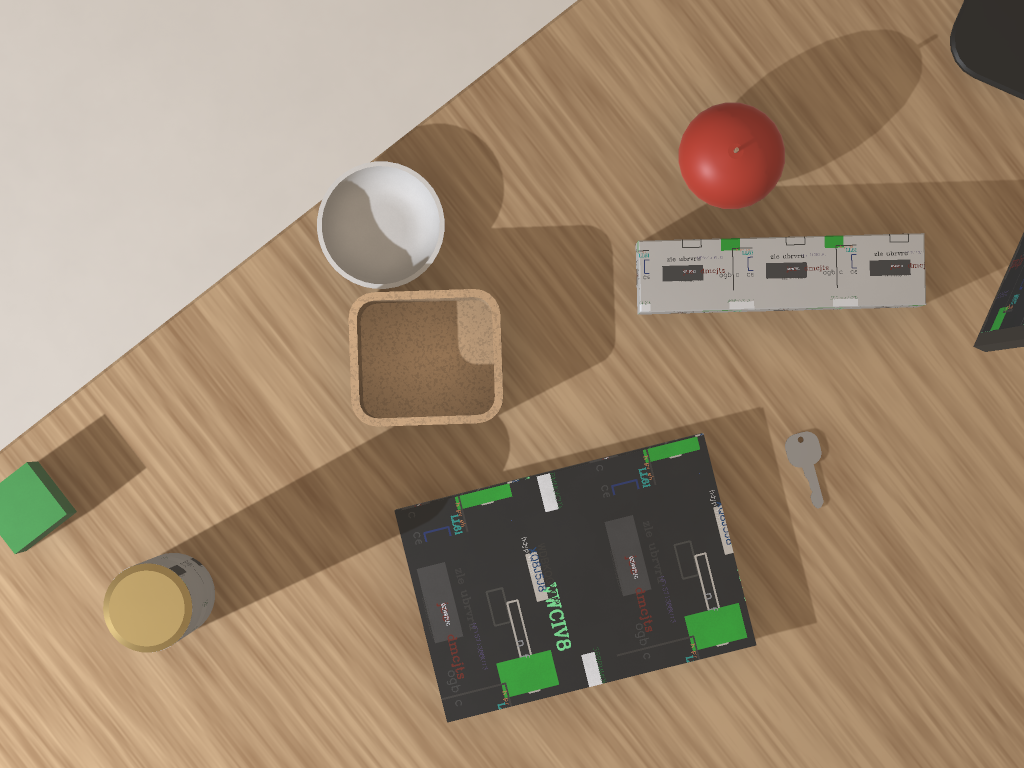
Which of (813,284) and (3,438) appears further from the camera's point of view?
(3,438)

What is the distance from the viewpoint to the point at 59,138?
2.586 m

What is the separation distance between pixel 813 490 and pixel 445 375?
9.73 inches

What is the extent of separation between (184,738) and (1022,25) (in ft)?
2.312

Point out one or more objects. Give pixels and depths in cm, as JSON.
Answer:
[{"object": "tray", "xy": [425, 357], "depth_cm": 176.0}, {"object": "book", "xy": [575, 577], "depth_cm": 173.8}]

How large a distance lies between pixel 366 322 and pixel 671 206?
0.210 metres

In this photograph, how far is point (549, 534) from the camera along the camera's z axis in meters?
1.738

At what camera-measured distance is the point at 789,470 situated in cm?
176.2

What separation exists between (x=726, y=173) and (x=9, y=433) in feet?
3.549

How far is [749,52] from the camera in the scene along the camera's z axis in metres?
1.765

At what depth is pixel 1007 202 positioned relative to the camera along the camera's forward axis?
176.4 cm

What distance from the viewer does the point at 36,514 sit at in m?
1.721

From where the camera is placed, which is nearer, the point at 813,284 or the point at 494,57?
the point at 813,284

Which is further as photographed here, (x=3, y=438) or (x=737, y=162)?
(x=3, y=438)

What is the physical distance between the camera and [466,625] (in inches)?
68.41

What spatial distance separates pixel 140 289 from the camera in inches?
101.75

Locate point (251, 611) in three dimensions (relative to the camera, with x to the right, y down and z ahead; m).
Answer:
(-0.167, 0.146, 1.761)

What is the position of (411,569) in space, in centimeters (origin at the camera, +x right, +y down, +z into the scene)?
(-6.4, 11.7, 173.8)
